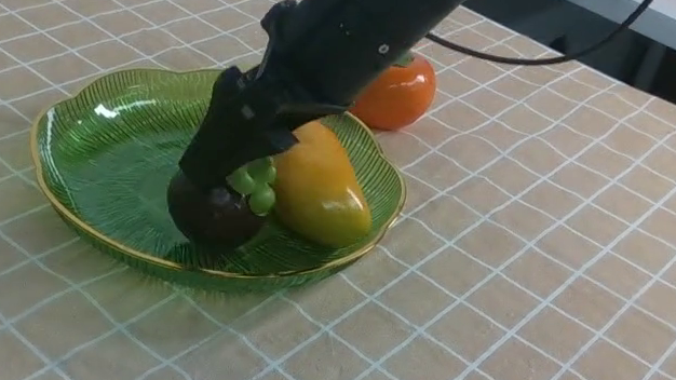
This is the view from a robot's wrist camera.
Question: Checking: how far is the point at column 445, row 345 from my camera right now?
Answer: 0.604 m

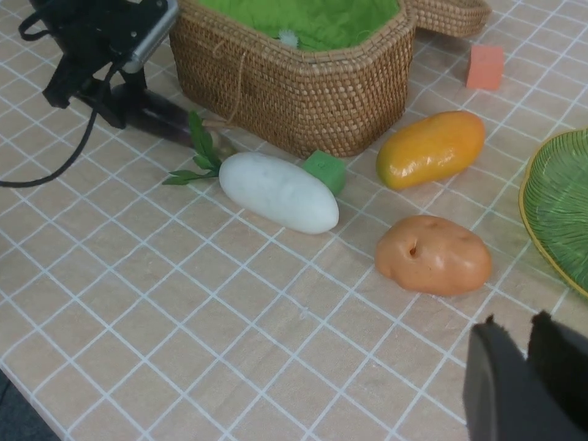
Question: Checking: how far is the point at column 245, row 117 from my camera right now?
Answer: 0.619 m

